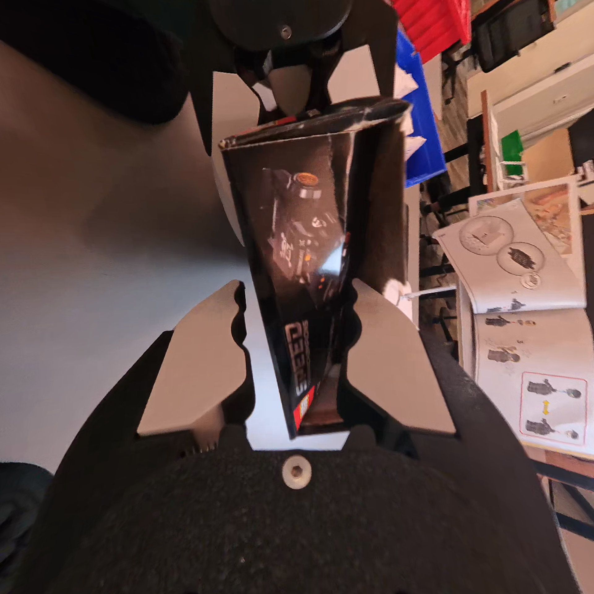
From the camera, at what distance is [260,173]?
7.4 centimetres

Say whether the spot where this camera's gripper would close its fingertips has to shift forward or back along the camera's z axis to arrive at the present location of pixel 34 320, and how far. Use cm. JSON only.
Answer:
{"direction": "forward", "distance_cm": 4.8}

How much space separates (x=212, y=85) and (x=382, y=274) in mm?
134

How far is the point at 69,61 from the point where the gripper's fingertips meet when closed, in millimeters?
273

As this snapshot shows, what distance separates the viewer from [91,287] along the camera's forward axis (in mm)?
217

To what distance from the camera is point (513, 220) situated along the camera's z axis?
38.2 cm

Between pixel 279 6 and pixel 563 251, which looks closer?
pixel 279 6

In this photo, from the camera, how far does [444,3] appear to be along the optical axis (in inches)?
21.14

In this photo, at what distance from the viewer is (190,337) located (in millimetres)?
89

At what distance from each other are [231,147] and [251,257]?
1.27 inches

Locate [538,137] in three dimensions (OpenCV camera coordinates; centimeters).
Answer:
(380.4, -250.7, 392.6)

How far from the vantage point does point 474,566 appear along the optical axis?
39 millimetres

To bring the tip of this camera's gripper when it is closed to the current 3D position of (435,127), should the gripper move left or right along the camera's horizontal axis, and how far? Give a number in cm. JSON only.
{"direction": "right", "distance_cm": 26.7}

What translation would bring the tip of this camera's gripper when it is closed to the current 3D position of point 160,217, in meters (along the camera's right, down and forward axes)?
(-0.141, -0.075, 0.115)

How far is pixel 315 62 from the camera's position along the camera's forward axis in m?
0.135

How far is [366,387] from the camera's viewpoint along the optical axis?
71 millimetres

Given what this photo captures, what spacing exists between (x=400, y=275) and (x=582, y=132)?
2.236 metres

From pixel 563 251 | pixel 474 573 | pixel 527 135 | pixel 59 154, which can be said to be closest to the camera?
pixel 474 573

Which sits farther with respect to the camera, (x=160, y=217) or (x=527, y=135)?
(x=527, y=135)

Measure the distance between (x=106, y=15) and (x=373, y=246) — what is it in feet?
1.086

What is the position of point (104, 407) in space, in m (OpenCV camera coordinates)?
(-0.051, 0.029, 0.066)

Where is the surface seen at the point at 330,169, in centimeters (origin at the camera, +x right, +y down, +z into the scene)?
(1.1, -4.1, 8.0)

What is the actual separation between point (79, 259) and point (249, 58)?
203mm

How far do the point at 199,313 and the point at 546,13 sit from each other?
152.13 inches

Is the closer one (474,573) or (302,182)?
(474,573)

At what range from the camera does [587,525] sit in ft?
3.088

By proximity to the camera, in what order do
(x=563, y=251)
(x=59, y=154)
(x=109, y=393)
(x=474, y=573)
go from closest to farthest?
(x=474, y=573) → (x=109, y=393) → (x=59, y=154) → (x=563, y=251)
